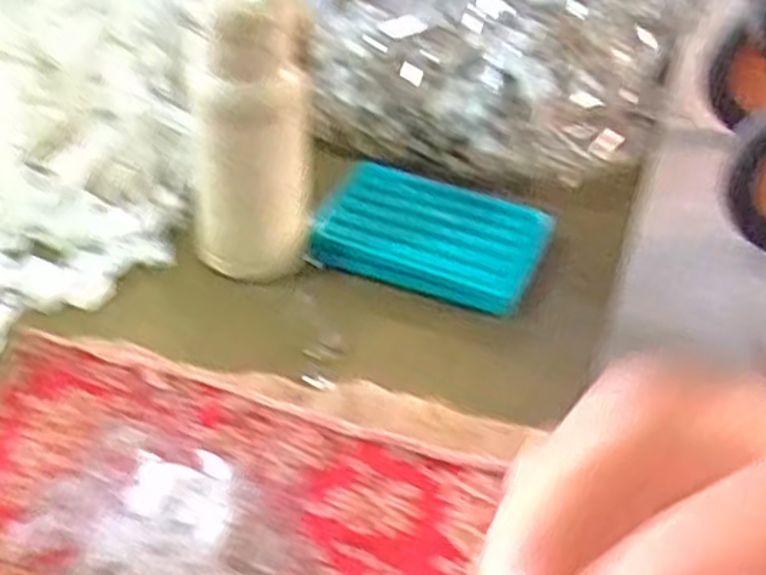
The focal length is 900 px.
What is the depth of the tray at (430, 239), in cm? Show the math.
Endpoints: (318, 207), (536, 270)
Actual size ~ 14.6 cm
Size in pixels = sqrt((536 - 318)**2 + (270 - 207)**2) = 227 px
Distance from the camera = focal length * actual size / size in pixels = 900 * 14.6 / 227 = 57.9 cm
